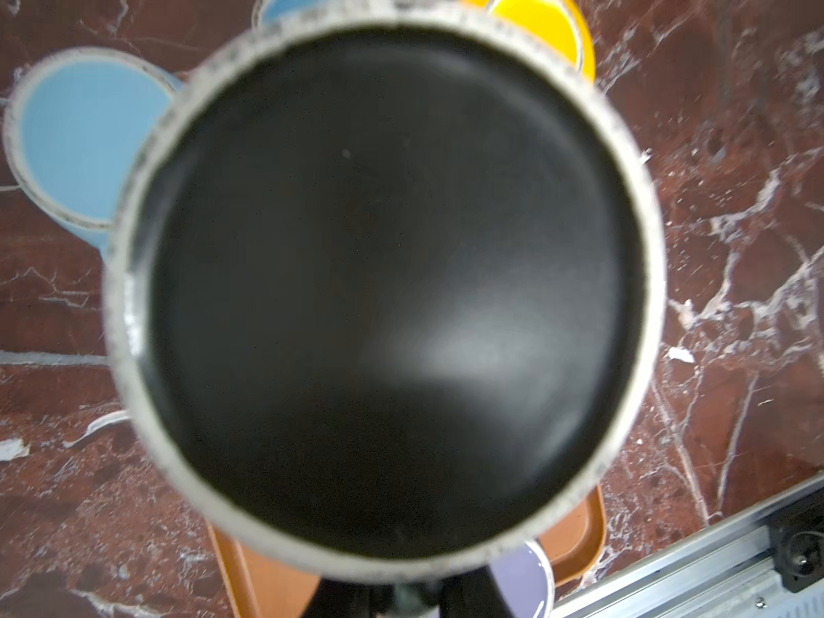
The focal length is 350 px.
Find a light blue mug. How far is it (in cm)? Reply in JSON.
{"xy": [90, 99], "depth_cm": 11.6}
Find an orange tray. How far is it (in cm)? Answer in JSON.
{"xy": [269, 588], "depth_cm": 23.4}
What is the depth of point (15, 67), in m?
0.20
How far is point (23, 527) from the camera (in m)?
0.21
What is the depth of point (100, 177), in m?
0.12
